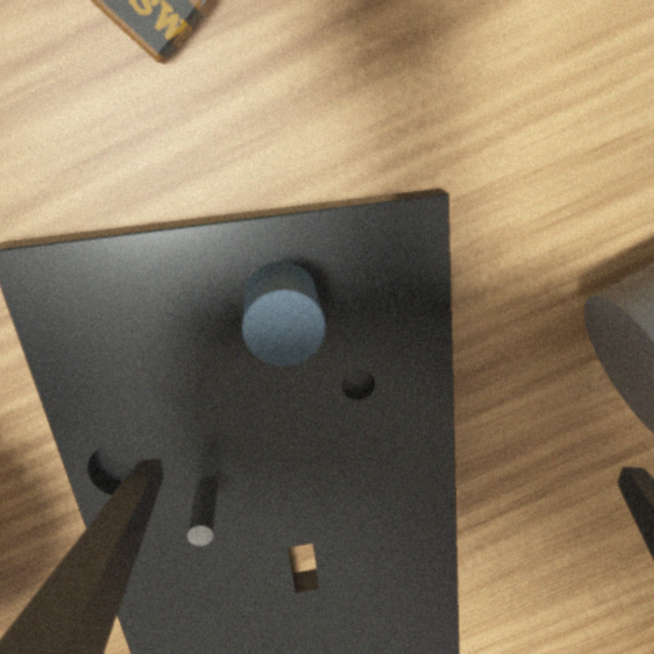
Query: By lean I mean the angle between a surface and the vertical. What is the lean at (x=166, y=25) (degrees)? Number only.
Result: 90
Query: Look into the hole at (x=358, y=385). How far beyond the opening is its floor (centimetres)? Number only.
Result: 0.4
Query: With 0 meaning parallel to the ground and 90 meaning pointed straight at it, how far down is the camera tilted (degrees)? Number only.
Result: 67
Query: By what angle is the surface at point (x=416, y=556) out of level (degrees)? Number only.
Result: 0
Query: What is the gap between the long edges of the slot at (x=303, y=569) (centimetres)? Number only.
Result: 0.7
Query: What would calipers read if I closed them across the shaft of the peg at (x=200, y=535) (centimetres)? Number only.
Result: 0.6
